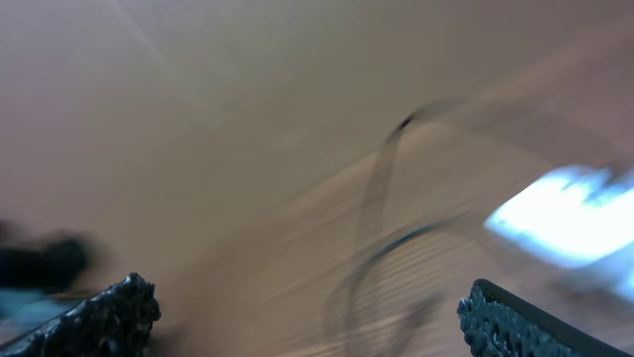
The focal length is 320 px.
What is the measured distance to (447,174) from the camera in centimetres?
42.6

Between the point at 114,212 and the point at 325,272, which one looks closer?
the point at 325,272

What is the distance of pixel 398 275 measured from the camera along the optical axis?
34.0 cm

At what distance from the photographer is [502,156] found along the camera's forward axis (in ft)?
1.264

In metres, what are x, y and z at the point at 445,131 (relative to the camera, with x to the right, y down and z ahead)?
(0.210, -0.073, 0.514)

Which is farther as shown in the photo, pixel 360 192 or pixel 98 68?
pixel 98 68

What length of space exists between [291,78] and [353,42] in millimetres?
126

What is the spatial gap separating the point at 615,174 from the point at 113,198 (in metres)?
0.911

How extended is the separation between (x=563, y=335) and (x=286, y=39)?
0.573m

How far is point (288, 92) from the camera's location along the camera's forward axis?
1.975 feet

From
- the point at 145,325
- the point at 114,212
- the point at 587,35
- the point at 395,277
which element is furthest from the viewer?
the point at 114,212

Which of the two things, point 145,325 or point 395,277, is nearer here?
point 145,325

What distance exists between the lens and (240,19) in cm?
55.3

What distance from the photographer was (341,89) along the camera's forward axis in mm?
586

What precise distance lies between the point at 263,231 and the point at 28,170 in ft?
2.048

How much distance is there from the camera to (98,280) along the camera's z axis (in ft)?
3.083

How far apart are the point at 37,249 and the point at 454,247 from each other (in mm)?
504

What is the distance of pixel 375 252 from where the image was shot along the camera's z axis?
39.0cm

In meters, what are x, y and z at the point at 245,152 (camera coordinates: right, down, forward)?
(-0.144, -0.051, 0.672)

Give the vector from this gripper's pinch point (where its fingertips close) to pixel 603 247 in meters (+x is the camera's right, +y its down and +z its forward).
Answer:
(0.171, 0.007, 0.093)

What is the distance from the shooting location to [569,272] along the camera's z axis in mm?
239

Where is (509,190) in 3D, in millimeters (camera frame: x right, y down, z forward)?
(206, 15, 337)

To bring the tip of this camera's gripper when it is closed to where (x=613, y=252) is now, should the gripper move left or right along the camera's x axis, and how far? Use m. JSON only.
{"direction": "right", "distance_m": 0.174}

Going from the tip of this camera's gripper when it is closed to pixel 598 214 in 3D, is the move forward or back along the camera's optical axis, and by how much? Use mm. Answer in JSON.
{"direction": "forward", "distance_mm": 107}

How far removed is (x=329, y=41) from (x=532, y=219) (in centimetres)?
42.0

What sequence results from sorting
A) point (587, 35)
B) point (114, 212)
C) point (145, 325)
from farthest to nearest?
point (114, 212) > point (587, 35) > point (145, 325)

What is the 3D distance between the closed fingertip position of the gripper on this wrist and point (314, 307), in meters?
0.308
